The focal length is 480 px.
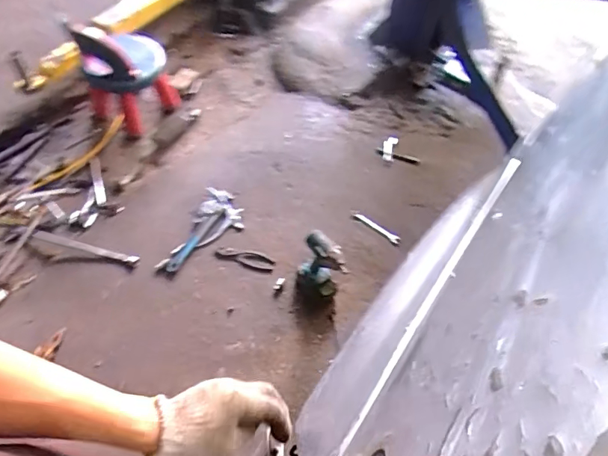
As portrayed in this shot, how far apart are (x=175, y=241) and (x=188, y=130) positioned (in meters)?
0.75

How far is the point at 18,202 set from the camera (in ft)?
5.96

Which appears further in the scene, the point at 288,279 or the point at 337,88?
the point at 337,88

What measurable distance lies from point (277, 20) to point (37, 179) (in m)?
1.54

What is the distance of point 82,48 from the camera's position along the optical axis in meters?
1.76

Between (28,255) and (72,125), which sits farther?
(72,125)

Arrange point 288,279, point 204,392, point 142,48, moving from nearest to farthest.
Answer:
point 204,392, point 288,279, point 142,48

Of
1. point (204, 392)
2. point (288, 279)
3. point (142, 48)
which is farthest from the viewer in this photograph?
point (142, 48)

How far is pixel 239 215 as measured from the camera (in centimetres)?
183.4

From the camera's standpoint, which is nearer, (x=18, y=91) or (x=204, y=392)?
(x=204, y=392)

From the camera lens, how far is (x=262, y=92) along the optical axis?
2.60 m

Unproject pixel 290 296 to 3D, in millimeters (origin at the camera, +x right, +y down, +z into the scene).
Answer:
(-45, 229, 1612)

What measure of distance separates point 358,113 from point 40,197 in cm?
138.9

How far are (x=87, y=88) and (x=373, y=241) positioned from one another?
1446 millimetres

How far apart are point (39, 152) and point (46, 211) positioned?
0.30 meters

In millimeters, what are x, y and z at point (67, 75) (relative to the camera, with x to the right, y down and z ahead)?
(-1095, -708, 2231)

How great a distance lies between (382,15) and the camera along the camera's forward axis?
233.7 centimetres

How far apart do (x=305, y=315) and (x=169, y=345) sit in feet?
1.48

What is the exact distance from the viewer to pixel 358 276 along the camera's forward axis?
5.660 feet

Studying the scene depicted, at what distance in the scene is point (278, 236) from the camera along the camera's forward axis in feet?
5.82

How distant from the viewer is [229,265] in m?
1.70

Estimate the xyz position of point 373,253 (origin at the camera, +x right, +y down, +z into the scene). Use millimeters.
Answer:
(261, 97, 1808)

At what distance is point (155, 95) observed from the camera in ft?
7.76
